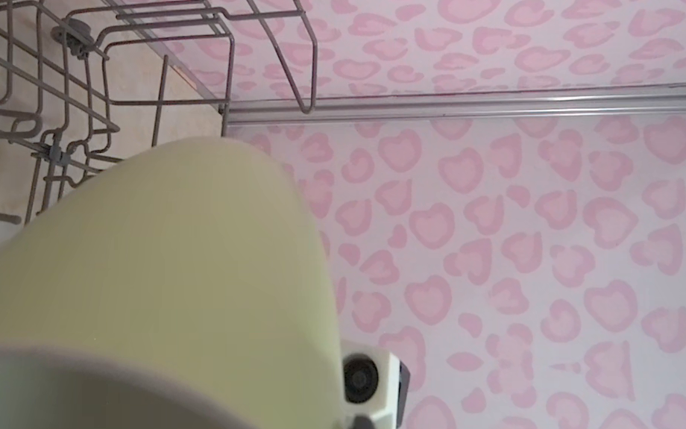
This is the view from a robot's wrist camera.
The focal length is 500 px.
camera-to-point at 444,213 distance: 32.5 in
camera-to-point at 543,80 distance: 30.2 in
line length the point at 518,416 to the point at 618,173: 14.9 in
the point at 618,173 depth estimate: 31.2 in
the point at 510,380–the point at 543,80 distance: 16.8 in
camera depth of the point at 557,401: 30.3 in
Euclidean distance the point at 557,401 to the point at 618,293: 6.8 in
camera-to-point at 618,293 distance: 30.5 in
